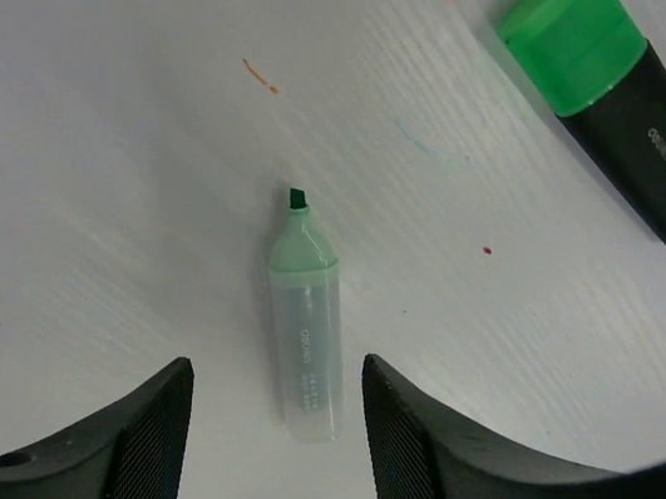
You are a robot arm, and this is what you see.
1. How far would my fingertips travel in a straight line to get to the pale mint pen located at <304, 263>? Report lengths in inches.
approximately 1.5 in
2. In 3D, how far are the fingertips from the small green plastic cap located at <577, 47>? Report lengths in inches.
approximately 4.7 in
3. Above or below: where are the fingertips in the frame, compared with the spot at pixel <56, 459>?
above
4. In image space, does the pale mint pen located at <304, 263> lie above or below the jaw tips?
above
